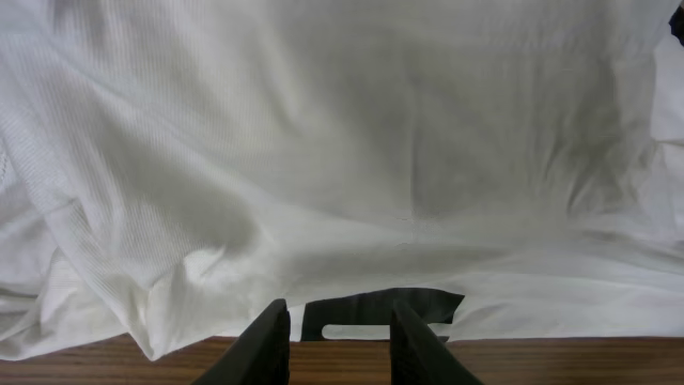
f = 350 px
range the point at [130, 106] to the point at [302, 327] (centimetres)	12.7
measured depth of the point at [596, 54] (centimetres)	13.8
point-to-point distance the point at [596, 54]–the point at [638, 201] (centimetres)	9.8
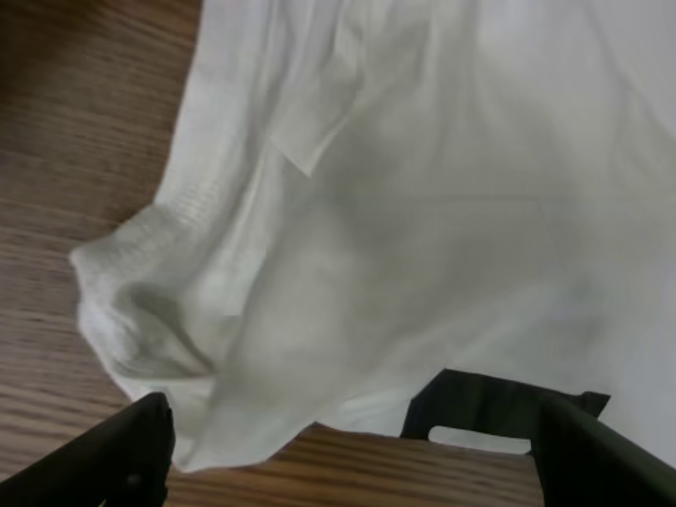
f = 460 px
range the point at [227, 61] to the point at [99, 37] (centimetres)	3.6
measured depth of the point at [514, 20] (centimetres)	15.3
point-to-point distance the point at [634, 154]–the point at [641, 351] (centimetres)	8.9
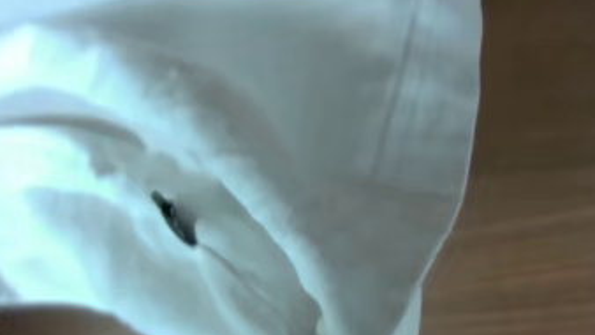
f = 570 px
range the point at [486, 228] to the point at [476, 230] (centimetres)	0.5
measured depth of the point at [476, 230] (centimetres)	27.5
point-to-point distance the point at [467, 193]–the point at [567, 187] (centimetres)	4.6
